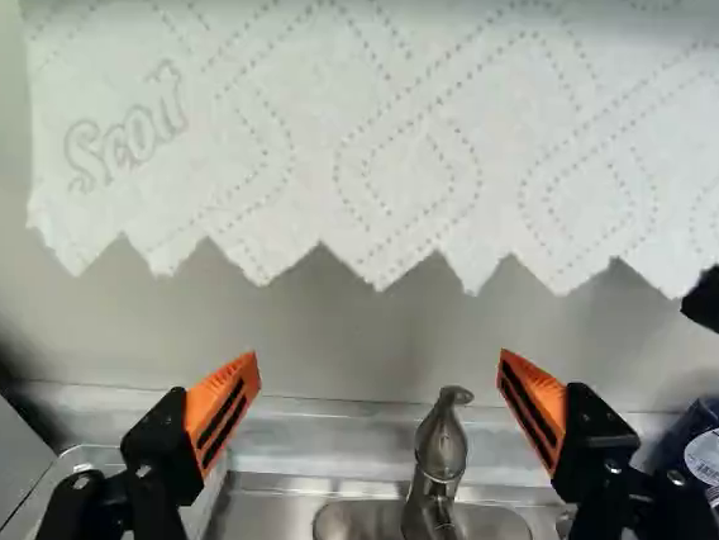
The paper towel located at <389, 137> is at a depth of 6 cm.
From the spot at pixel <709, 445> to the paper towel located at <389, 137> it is 51 cm.
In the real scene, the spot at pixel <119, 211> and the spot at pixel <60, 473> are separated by 55 cm, point to point.
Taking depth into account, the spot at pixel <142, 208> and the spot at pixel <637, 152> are 11 cm apart.
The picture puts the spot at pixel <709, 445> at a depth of 30 cm.
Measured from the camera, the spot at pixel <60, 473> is 39 cm away.
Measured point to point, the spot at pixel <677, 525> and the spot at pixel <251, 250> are 14 cm apart.
